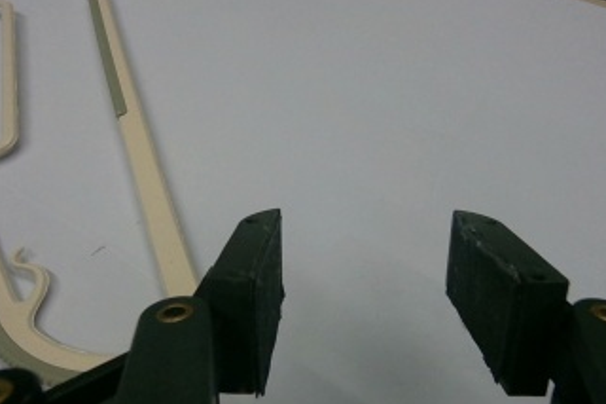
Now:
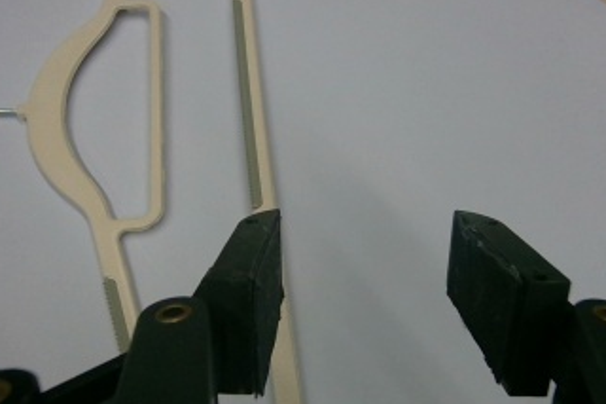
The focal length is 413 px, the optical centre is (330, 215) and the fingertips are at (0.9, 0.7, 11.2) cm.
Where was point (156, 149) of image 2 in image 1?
[9, 98]
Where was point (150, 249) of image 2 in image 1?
[1, 171]
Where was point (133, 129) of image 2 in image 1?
out of view
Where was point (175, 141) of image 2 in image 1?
[30, 91]
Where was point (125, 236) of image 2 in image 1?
out of view
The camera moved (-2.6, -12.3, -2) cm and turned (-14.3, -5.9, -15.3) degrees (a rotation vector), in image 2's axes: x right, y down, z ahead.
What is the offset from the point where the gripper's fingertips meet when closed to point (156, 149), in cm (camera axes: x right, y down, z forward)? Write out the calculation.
Match in image 1: (9, 98)
Lens distortion: small
Corrected for the turn = (9, 98) rotated by (14.3, 5.9, 15.3) degrees = (93, -94)
Disparity in y = -94 − 149 = -243 px
Pixels from centre = -94 − 215 = -309 px
Depth = (focal length × move down − pixels from centre × move ahead) / disparity = (413 × (-12.3) − (-309) × (-2)) / (-243) = (-5079.9 − 618) / (-243) = -5697.9 / (-243) = 23.4 cm
Right of the camera = (x − centre x) × depth / focal length = (156 − 330) × 23.4 / 413 = -9.9 cm
Down from the camera = (y − centre y) × depth / focal length = (149 − 215) × 23.4 / 413 = -3.7 cm
From the fingertips = (right, down, depth) − fingertips = (-9.9, -3.7, 23.4) − (0.9, 0.7, 11.2) = (-10.8, -4.4, 12.2) cm
Between the fingers? no
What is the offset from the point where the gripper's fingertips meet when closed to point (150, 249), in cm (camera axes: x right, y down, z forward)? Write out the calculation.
Match in image 1: (1, 171)
Lens distortion: small
Corrected for the turn = (1, 171) rotated by (14.3, 5.9, 15.3) degrees = (78, -13)
Disparity in y = -13 − 249 = -262 px
Pixels from centre = -13 − 215 = -228 px
Depth = (focal length × move down − pixels from centre × move ahead) / disparity = (413 × (-12.3) − (-228) × (-2)) / (-262) = (-5079.9 − 456) / (-262) = -5535.9 / (-262) = 21.1 cm
Right of the camera = (x − centre x) × depth / focal length = (150 − 330) × 21.1 / 413 = -9.2 cm
Down from the camera = (y − centre y) × depth / focal length = (249 − 215) × 21.1 / 413 = 1.7 cm
From the fingertips = (right, down, depth) − fingertips = (-9.2, 1.7, 21.1) − (0.9, 0.7, 11.2) = (-10.1, 1.0, 9.9) cm
Between the fingers? no
